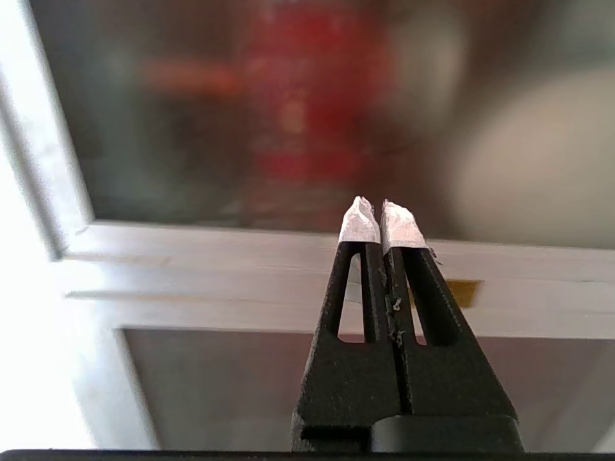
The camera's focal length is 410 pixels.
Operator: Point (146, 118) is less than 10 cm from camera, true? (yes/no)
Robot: No
